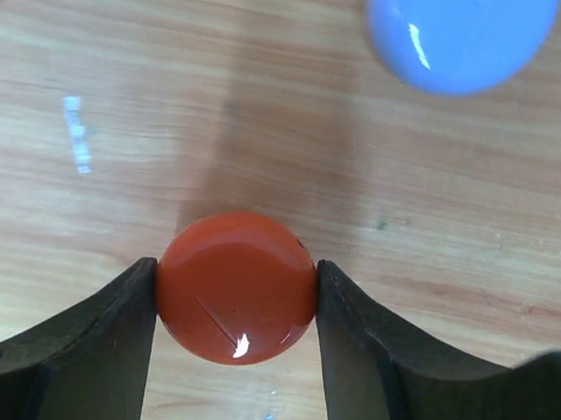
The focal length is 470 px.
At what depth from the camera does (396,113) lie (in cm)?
15.2

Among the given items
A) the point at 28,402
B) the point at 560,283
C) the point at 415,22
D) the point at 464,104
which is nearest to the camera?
the point at 28,402

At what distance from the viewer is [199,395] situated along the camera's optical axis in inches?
7.64

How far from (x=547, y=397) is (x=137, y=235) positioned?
0.15m

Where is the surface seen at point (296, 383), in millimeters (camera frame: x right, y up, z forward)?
(7, -72, 193)

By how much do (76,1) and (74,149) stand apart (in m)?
0.05

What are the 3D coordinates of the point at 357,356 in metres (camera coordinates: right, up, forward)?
(0.015, -0.028, 0.090)

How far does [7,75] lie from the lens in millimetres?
141

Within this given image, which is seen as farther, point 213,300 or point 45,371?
point 213,300

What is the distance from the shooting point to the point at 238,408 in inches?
7.79

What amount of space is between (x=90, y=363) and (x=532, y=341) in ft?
0.57

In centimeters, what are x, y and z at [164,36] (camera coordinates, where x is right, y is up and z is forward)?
(-3.5, 5.3, 13.9)

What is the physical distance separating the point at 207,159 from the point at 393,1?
0.240ft

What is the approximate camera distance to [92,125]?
149 millimetres

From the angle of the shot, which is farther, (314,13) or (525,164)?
(525,164)

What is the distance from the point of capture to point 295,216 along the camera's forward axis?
6.47 inches

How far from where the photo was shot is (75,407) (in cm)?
7.8

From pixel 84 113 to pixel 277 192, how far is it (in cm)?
6.9

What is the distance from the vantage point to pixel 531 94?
0.498ft

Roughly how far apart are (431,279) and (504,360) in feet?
0.17

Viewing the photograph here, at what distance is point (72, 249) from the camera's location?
0.17 metres

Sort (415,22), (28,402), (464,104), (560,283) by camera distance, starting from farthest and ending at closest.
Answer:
(560,283)
(464,104)
(415,22)
(28,402)

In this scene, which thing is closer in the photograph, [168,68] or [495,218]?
[168,68]
